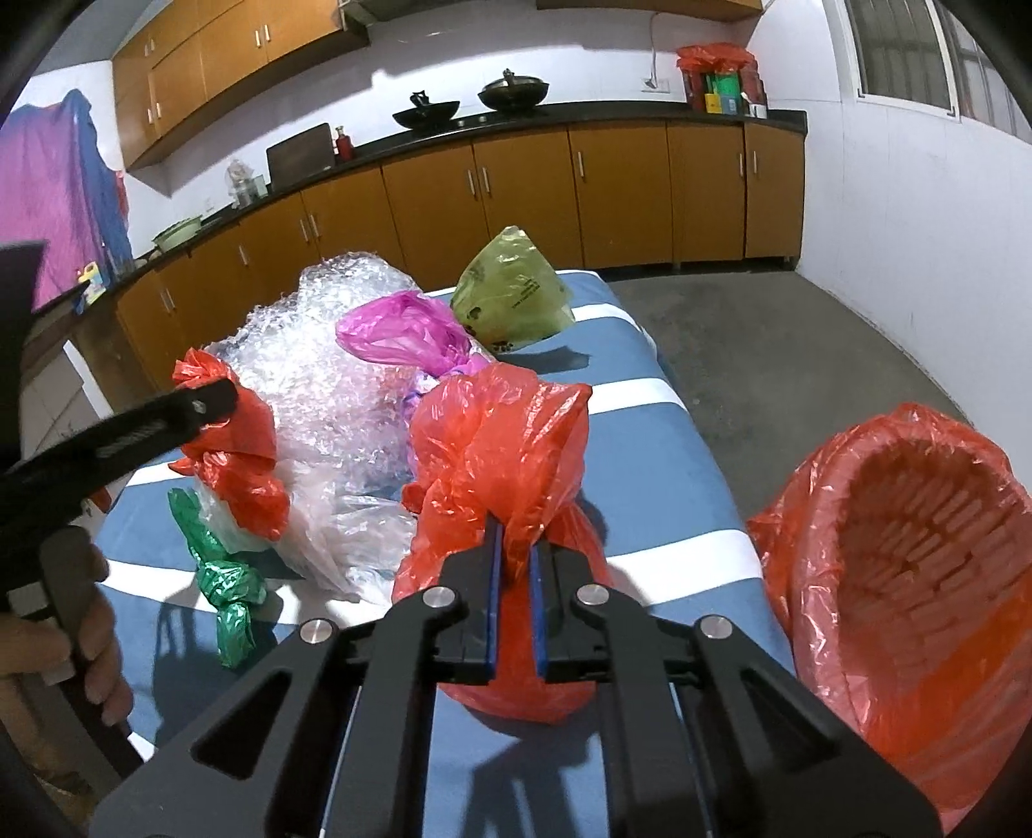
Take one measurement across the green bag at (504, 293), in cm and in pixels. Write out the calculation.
True span ~ 7.8 cm
Edges: (475, 257), (541, 339)
Span in the image = sqrt((541 - 475)**2 + (339 - 257)**2) = 105 px
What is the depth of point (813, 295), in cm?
137.7
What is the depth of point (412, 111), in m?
1.28
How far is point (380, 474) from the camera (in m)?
0.21
